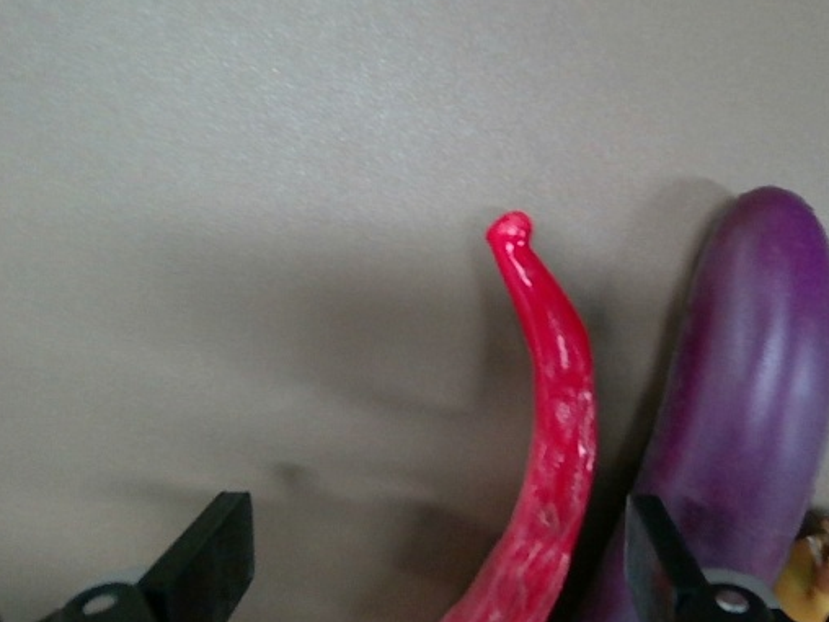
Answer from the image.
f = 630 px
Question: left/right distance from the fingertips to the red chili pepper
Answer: 1.5 cm to the right

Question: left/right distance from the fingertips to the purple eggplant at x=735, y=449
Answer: 7.2 cm to the right

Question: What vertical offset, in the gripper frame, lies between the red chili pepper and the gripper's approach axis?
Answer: 2.5 cm down

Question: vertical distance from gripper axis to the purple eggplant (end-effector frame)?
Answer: 1.9 cm up

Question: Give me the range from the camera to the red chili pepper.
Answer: approximately 15.9 cm

